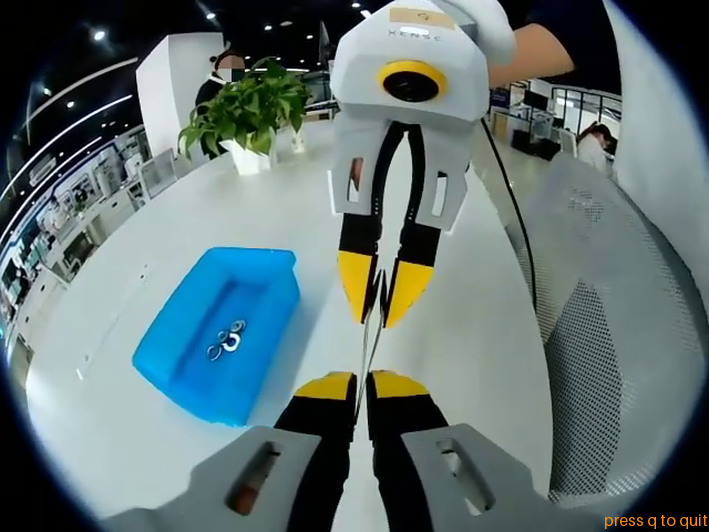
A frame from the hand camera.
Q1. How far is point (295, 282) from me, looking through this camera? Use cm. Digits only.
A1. 22.8

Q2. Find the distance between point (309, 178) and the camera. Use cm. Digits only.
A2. 50.8

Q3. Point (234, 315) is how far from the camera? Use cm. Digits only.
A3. 22.4

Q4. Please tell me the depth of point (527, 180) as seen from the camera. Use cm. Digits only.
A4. 256.5

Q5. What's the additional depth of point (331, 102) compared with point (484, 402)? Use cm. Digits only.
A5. 141.6

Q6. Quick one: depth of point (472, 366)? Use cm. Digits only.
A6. 16.9

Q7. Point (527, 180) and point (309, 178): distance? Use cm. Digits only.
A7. 342.6

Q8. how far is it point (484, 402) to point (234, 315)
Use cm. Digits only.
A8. 25.4

